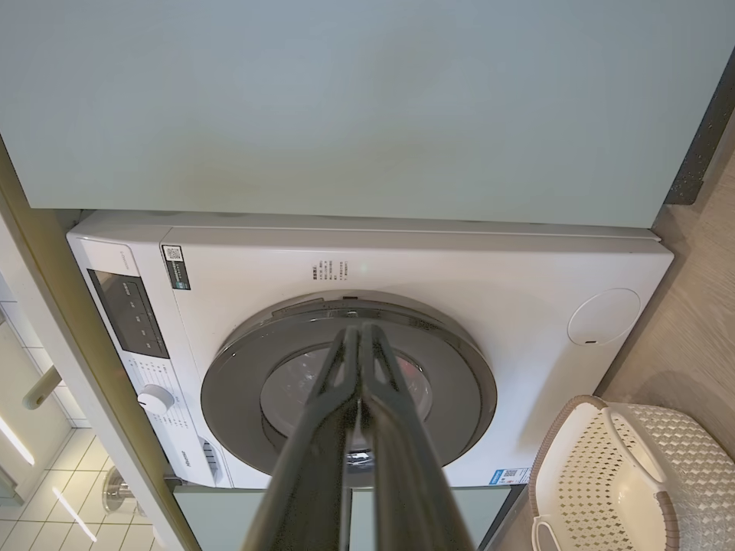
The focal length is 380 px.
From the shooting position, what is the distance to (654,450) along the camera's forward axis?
16.92 inches

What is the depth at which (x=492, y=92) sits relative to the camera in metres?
0.40

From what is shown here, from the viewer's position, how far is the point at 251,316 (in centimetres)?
52.2

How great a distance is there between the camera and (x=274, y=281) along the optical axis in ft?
1.61

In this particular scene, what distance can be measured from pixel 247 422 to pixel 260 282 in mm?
292

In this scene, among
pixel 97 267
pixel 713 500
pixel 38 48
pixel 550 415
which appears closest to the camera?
pixel 38 48

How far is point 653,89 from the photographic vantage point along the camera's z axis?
1.334 feet

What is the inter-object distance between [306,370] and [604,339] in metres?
0.48

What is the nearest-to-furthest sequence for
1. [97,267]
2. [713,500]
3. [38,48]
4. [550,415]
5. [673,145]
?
[38,48], [713,500], [673,145], [97,267], [550,415]

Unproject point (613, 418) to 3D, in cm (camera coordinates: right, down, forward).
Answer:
(31.0, 18.0, 47.4)

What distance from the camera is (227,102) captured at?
1.255ft

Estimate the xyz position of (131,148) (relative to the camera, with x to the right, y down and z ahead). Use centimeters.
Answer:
(-26.1, -14.1, 40.2)

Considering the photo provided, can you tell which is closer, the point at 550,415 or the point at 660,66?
the point at 660,66

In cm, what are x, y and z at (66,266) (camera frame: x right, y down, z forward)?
(-41.9, -1.2, 50.2)

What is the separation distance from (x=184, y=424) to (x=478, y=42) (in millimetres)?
718

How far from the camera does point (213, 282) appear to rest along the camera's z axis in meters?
0.48

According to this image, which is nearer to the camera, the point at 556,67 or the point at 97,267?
the point at 556,67

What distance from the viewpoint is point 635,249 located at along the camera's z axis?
52.3 cm

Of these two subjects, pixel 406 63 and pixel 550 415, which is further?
pixel 550 415

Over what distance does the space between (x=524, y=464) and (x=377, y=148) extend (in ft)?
2.42

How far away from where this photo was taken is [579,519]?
24.35 inches

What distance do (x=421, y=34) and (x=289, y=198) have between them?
0.22 meters

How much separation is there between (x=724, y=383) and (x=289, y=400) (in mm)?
617
